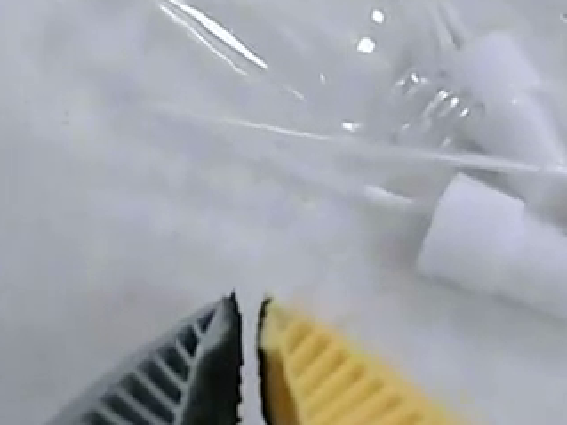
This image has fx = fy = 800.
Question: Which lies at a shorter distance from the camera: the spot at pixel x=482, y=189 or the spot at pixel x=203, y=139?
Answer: The spot at pixel x=482, y=189 is nearer the lens.

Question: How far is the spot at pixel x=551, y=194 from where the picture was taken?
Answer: Close to 175 mm.

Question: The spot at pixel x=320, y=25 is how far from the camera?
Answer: Looks like 199 mm.

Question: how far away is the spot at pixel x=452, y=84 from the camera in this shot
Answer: 188 mm.

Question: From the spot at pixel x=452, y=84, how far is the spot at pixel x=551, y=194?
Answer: 35 mm or so.

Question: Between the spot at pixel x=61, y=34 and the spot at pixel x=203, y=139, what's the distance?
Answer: Roughly 53 mm.

